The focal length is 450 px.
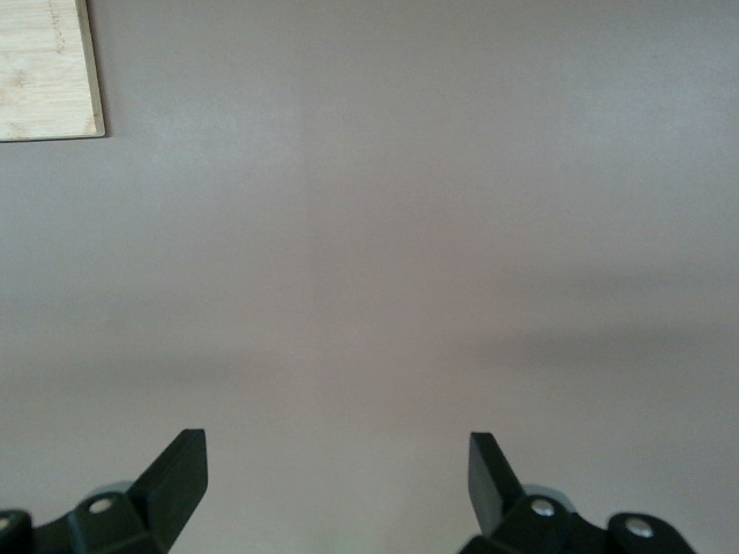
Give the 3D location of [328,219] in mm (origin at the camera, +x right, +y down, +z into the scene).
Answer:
(-52, -70, 533)

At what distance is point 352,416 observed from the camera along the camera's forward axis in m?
0.582

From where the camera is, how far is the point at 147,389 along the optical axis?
0.595 metres

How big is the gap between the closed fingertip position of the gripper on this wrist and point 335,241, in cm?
39.0

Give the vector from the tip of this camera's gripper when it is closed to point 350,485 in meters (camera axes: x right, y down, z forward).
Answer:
(-0.019, 0.220, 0.439)

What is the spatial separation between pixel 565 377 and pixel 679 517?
0.822 ft

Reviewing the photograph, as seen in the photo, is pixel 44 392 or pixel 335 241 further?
pixel 44 392

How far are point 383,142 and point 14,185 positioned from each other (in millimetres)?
462

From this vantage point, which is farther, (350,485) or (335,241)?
(350,485)

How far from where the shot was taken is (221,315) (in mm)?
567

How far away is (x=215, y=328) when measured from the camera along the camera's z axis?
1.874ft

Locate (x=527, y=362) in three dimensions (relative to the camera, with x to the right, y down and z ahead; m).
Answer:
(0.191, 0.104, 0.551)

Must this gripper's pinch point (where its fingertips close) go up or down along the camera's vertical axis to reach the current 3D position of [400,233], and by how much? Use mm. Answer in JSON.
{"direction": "up", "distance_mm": 113}

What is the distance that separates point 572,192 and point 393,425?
360mm

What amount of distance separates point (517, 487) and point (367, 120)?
18.05 inches

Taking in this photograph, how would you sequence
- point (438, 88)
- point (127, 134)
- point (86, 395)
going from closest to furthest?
point (438, 88), point (127, 134), point (86, 395)

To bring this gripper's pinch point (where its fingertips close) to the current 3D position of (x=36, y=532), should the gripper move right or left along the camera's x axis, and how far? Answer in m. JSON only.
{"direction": "left", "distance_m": 0.067}

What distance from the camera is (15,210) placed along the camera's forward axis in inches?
21.93

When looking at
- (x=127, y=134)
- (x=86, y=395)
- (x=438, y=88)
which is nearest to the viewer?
(x=438, y=88)

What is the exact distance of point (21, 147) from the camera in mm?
540

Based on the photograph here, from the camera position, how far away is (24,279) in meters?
0.575

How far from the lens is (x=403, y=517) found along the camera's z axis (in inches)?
23.92

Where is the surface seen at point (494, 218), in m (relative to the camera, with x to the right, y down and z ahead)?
(0.142, -0.070, 0.520)

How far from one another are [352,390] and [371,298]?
4.93 inches

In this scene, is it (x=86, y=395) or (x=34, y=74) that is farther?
(x=86, y=395)

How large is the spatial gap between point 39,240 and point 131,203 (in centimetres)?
13.5

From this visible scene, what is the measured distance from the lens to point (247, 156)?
524mm
